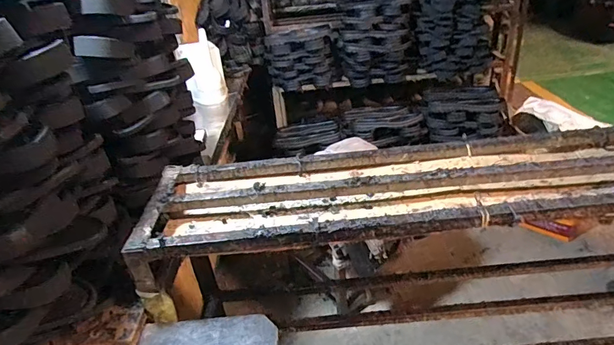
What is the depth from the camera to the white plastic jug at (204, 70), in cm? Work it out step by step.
Opposite edges: (197, 29), (223, 101)
Actual span across the view ≈ 26.2 cm
Apparent span = sqrt((223 - 197)^2 + (101 - 29)^2) = 77 px
Focal length ≈ 400 px
Distance from the camera = focal length * actual span / apparent span = 400 * 26.2 / 77 = 136.1 cm
